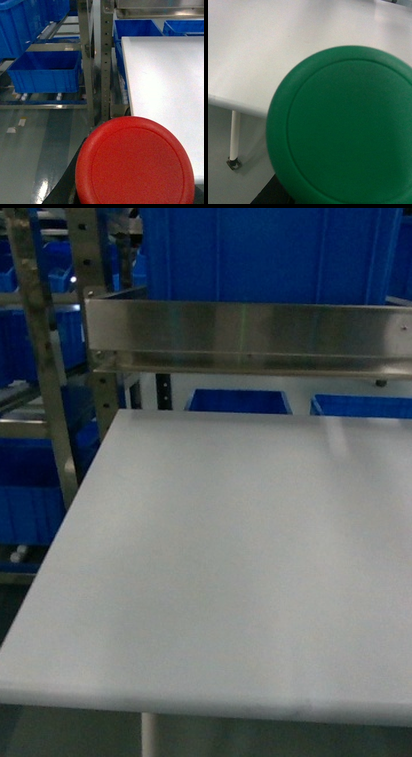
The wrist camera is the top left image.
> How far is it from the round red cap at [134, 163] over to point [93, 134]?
1.9cm
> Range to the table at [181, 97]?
43.8cm
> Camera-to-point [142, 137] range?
6.6cm
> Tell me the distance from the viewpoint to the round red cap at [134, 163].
6.3cm
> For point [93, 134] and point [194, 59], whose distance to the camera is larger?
point [194, 59]
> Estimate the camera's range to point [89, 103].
102.7cm
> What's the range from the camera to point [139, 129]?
6.7cm
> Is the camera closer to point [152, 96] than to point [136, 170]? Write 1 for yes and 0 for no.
0
